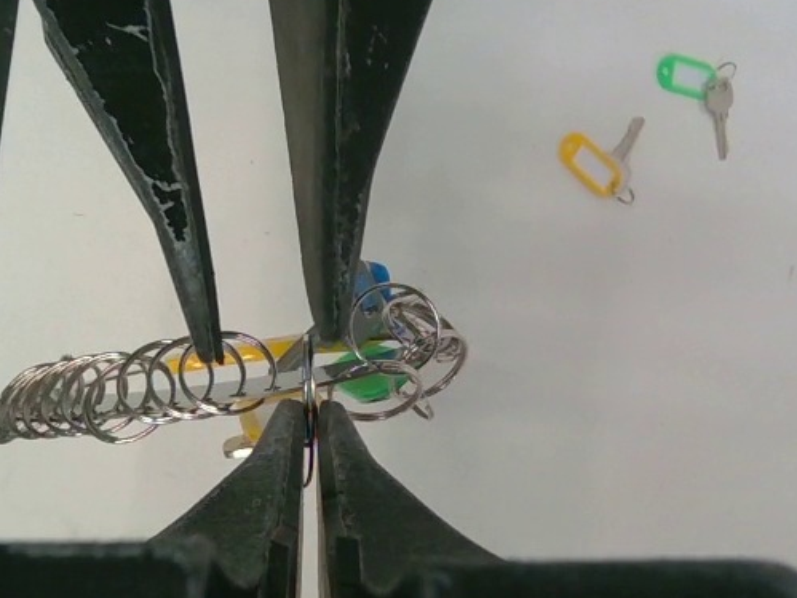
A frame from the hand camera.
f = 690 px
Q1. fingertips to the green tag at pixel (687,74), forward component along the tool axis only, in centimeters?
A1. About 33.4 centimeters.

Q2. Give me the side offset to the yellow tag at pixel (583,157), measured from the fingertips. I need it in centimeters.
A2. 16.9 centimeters to the right or so.

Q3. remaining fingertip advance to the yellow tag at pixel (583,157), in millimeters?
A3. Roughly 273 millimeters.

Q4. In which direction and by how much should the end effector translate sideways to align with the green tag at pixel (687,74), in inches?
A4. Looks like 9.7 inches to the right.

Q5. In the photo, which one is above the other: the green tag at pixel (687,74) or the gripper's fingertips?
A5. In the photo, the green tag at pixel (687,74) is above the gripper's fingertips.

